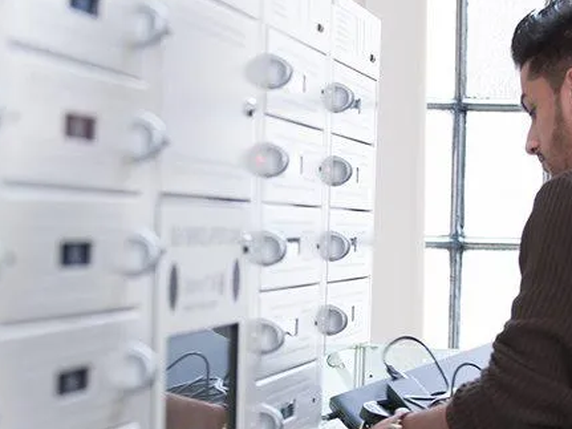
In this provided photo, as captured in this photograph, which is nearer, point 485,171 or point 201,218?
point 201,218

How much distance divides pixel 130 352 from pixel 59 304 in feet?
0.41

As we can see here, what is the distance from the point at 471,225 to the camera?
2.61 m

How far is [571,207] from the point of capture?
131 cm

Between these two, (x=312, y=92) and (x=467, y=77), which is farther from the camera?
(x=467, y=77)

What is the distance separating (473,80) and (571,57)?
1.15m

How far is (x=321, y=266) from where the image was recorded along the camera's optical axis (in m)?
1.65

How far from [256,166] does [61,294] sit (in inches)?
17.5

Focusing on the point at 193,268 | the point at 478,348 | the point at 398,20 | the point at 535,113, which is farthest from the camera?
the point at 398,20

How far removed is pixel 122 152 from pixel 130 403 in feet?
0.73

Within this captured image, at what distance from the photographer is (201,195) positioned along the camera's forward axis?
1220 mm

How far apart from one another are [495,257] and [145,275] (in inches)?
63.8

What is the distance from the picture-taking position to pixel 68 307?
0.97 meters

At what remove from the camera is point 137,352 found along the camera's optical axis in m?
1.07

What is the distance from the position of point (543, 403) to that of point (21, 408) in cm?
59

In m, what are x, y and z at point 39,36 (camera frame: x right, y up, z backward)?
(-0.18, 0.13, -0.91)

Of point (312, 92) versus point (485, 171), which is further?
point (485, 171)

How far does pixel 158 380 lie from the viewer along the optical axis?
1.15m

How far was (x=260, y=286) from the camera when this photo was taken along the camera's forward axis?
1.41 metres

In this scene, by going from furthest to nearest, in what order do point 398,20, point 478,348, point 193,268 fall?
point 398,20 → point 478,348 → point 193,268

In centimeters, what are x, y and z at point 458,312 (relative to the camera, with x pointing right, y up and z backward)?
(37, -21, -261)

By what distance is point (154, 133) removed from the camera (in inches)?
41.5

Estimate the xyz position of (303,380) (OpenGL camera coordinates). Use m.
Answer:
(0.02, -0.22, -1.60)
